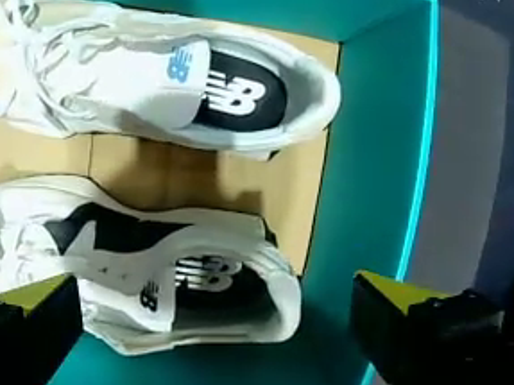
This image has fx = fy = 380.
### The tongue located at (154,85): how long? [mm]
about 75 mm

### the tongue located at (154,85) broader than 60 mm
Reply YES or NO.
NO

